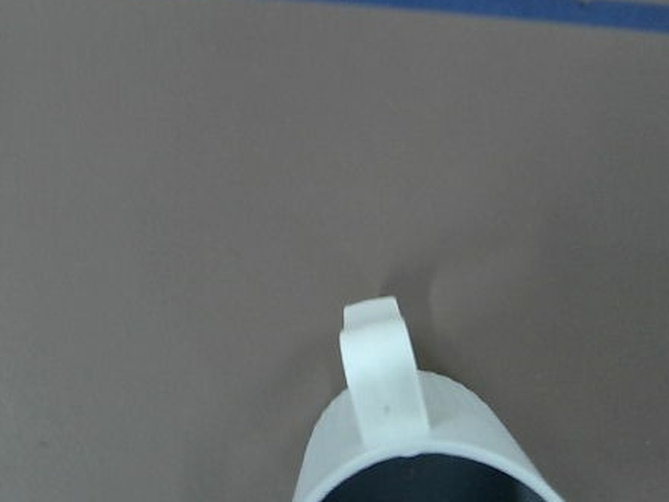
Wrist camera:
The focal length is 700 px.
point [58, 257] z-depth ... 11.2 inches.
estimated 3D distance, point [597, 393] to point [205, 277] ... 6.3 inches.
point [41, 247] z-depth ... 11.2 inches.
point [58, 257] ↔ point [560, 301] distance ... 8.0 inches.
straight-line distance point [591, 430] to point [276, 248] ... 5.6 inches.
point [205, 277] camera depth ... 11.1 inches.
